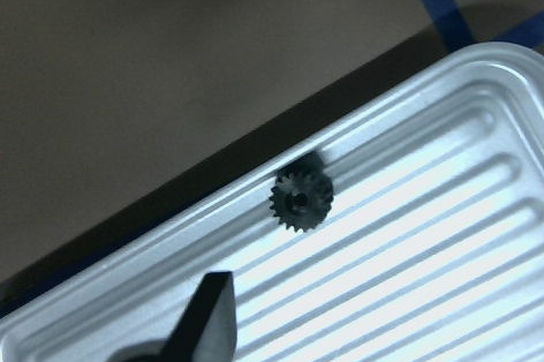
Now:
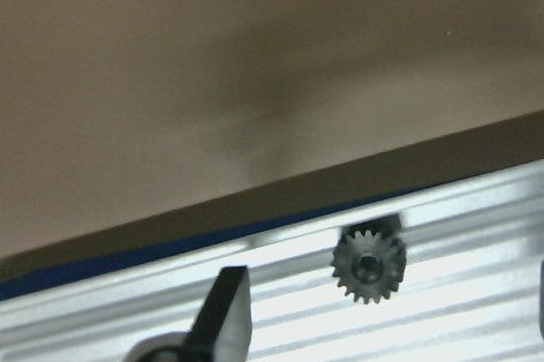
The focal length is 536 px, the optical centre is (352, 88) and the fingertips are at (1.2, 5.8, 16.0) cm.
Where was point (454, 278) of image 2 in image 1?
[376, 195]
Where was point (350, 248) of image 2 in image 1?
[282, 190]
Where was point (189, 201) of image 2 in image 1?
[149, 189]
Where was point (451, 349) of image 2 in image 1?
[391, 255]
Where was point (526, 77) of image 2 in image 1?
[385, 16]
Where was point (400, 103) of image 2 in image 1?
[292, 63]
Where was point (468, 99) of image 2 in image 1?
[345, 45]
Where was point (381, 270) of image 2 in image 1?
[309, 202]
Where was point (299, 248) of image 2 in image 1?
[246, 203]
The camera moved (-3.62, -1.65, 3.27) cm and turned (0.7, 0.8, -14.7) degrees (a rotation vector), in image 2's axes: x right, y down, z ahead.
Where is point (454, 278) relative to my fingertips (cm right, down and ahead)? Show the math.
Match in image 1: (376, 195)
Lens distortion: small
Corrected for the turn = (376, 195) rotated by (-0.7, -0.8, 14.7) degrees = (340, 203)
Shift in x = 340 − 454 = -114 px
Pixels from centre = 340 − 352 = -12 px
Depth = (focal length × move right − pixels from centre × move ahead) ÷ shift = (536 × (-3.62) − (-12) × 3.27) ÷ (-114) = (-1940.32 − (-39.24)) ÷ (-114) = -1901.08 ÷ (-114) = 16.7 cm
Right of the camera = (x − centre x) × depth ÷ focal length = (454 − 352) × 16.7 ÷ 536 = 3.2 cm
Down from the camera = (y − centre y) × depth ÷ focal length = (278 − 88) × 16.7 ÷ 536 = 5.9 cm
From the fingertips = (right, down, depth) − fingertips = (3.2, 5.9, 16.7) − (1.2, 5.8, 16.0) = (2.0, 0.1, 0.7) cm
Would the fingertips close on that exact spot? maybe
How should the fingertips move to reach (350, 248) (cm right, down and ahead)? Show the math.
Match in image 1: (282, 190)
Lens distortion: small
Corrected for the turn = (282, 190) rotated by (-0.7, -0.8, 14.7) degrees = (250, 175)
Shift in x = 250 − 350 = -100 px
Pixels from centre = 250 − 352 = -102 px
Depth = (focal length × move right − pixels from centre × move ahead) ÷ shift = (536 × (-3.62) − (-102) × 3.27) ÷ (-100) = (-1940.32 − (-333.54)) ÷ (-100) = -1606.78 ÷ (-100) = 16.1 cm
Right of the camera = (x − centre x) × depth ÷ focal length = (350 − 352) × 16.1 ÷ 536 = -0.1 cm
Down from the camera = (y − centre y) × depth ÷ focal length = (248 − 88) × 16.1 ÷ 536 = 4.8 cm
From the fingertips = (right, down, depth) − fingertips = (-0.1, 4.8, 16.1) − (1.2, 5.8, 16.0) = (-1.3, -1.0, 0.1) cm
Would the fingertips close on that exact spot? yes
